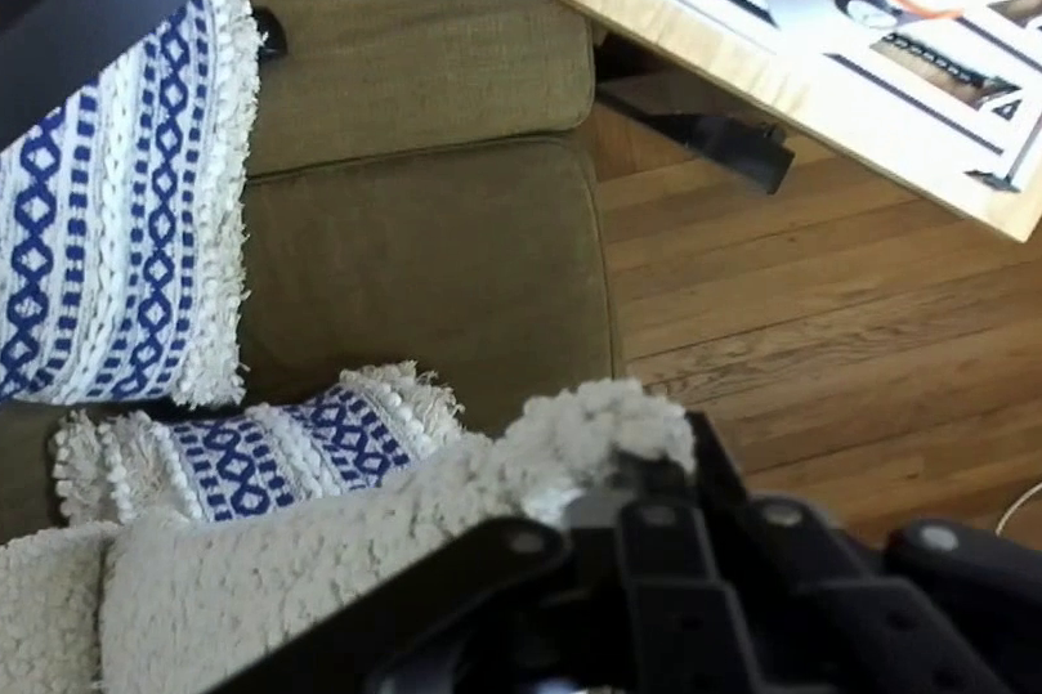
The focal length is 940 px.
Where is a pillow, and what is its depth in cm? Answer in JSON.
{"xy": [223, 469], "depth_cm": 96.0}
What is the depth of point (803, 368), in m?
1.734
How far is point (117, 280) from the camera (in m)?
0.861
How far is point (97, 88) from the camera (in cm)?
81.9
